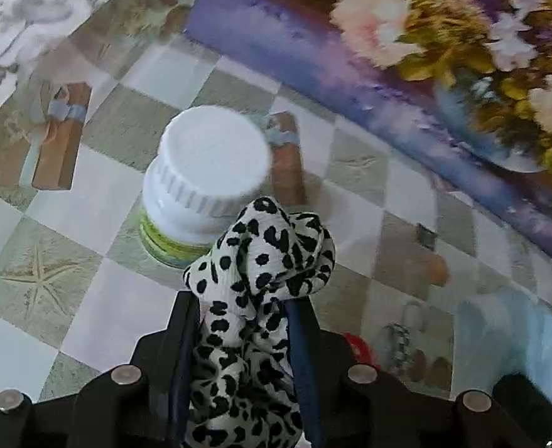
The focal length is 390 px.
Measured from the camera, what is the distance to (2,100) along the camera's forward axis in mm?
229

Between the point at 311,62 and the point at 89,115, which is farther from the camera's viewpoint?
the point at 311,62

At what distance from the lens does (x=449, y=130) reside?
1.125 feet

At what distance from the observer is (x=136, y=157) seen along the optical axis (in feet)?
0.84

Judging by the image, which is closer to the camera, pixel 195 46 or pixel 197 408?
pixel 197 408

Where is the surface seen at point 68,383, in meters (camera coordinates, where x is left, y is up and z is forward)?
(0.116, -0.094, 0.184)

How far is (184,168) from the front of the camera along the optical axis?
154mm

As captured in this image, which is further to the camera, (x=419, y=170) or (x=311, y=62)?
(x=419, y=170)

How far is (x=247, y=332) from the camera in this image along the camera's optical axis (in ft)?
0.34

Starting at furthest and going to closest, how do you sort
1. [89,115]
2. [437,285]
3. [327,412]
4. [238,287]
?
[437,285], [89,115], [238,287], [327,412]

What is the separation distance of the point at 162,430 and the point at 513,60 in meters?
0.37

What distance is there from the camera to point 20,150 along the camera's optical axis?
213 millimetres

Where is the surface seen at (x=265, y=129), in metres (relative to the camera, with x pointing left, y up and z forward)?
(0.008, 0.078, 0.313)

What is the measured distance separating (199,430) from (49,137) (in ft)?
0.75

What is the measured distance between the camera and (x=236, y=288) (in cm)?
10.4

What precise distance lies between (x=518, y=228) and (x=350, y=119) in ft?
0.84

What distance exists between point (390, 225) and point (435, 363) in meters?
0.12

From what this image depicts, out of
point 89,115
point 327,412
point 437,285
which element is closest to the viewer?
point 327,412

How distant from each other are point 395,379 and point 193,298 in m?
0.06

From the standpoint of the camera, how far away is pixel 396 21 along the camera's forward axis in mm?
280

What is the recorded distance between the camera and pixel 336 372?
0.276 ft

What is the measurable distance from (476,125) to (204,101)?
0.26 m

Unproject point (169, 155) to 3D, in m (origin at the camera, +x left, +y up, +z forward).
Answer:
(0.044, 0.028, 0.153)
